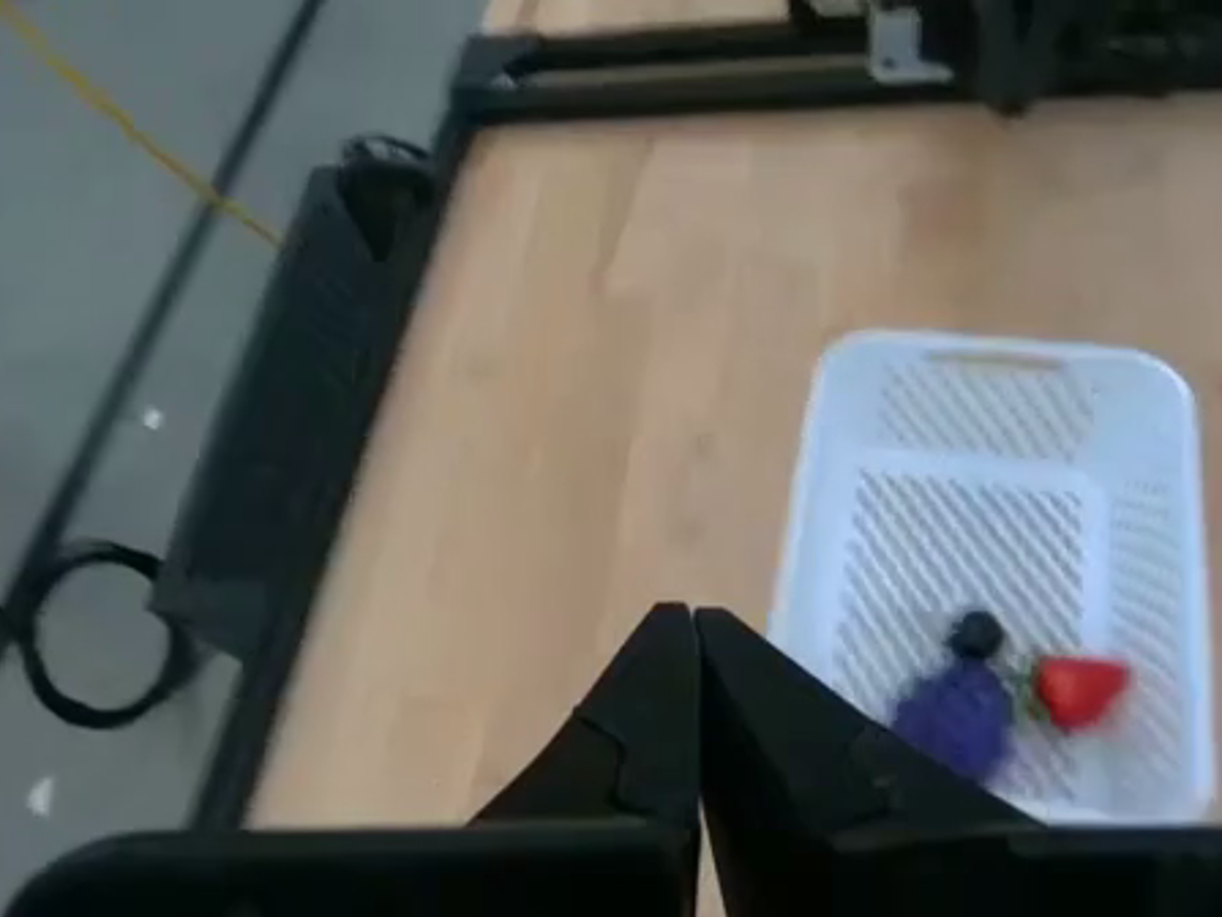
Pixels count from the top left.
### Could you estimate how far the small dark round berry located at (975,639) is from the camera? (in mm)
Roughly 386 millimetres.

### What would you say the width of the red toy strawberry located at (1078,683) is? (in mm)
Close to 33 millimetres.

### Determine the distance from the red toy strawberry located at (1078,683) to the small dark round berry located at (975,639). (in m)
~0.044 metres

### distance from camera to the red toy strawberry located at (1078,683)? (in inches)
I'd estimate 14.2 inches.

